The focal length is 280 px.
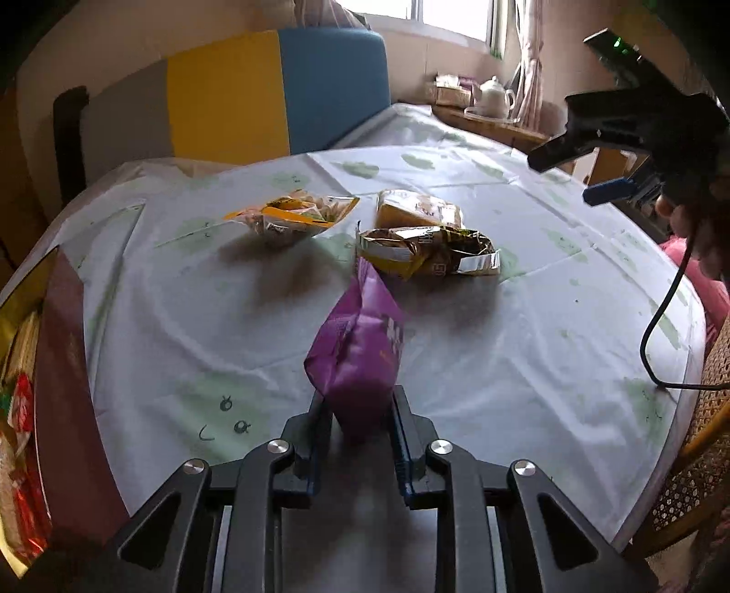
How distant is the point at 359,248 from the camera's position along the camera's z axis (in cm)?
18.4

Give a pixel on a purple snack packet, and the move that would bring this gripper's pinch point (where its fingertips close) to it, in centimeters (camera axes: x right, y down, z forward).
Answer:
(361, 347), offset (0.1, -2.6, -4.7)

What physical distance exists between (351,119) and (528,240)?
2.676ft

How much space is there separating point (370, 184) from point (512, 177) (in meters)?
0.26

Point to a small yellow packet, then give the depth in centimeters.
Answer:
(292, 217), 17.4 centimeters

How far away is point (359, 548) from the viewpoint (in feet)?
0.27

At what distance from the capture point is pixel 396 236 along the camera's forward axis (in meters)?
0.17

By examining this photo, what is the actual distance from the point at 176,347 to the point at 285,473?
4.55 inches

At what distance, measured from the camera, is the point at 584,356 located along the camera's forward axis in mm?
144

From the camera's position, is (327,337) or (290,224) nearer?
(327,337)

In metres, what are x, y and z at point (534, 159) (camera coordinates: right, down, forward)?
(0.124, -0.111, 0.145)

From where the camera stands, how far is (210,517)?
55 mm

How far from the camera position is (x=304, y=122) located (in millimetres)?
730

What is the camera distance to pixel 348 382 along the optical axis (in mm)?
80

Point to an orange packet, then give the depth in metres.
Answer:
[418,210], 0.214 metres

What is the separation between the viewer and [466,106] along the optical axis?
0.86 meters

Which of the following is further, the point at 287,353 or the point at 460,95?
the point at 460,95

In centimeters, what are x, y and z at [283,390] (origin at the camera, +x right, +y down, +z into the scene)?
(-3.6, 3.5, 12.9)

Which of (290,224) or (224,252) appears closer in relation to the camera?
(290,224)

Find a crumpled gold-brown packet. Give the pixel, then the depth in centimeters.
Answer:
(429, 256), 17.0 centimeters

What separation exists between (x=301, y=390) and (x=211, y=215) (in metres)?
0.22

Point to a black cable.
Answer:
(644, 343)
